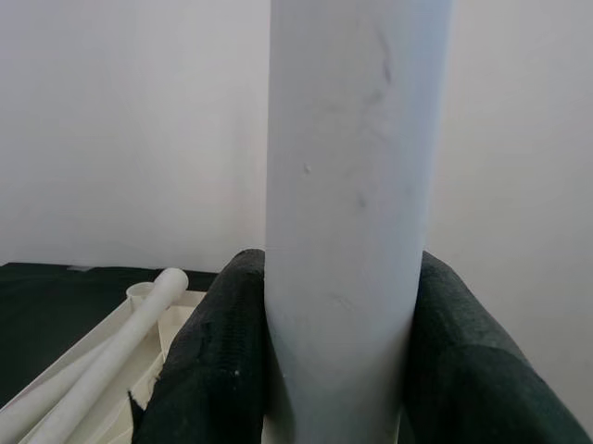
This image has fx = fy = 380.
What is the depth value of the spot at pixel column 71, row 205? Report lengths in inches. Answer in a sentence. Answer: The camera is 31.8 inches from the spot at pixel column 71, row 205.
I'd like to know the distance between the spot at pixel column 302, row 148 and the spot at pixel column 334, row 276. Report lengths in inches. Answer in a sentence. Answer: The distance is about 0.8 inches.
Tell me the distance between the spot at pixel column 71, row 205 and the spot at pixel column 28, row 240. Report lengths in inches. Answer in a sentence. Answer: That's roughly 5.1 inches.
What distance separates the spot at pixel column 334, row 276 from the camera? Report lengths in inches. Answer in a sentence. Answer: The depth is 2.4 inches.
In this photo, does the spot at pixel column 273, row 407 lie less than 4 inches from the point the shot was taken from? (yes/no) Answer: yes
